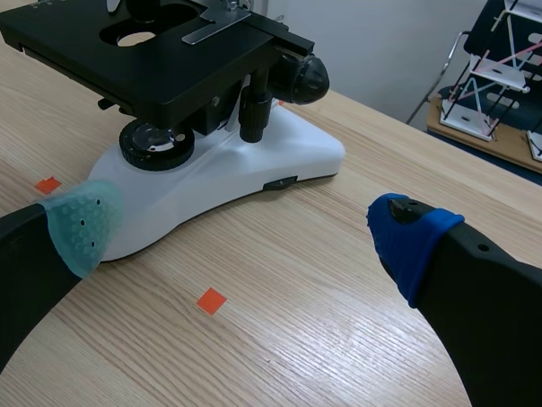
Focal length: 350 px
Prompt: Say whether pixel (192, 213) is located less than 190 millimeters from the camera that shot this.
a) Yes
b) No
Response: b

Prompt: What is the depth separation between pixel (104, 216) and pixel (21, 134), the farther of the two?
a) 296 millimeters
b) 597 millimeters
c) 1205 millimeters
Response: a

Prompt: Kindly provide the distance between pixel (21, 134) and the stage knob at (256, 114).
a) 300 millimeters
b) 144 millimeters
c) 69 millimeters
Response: a

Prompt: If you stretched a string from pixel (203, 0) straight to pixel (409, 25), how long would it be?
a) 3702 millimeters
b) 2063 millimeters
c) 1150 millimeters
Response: c

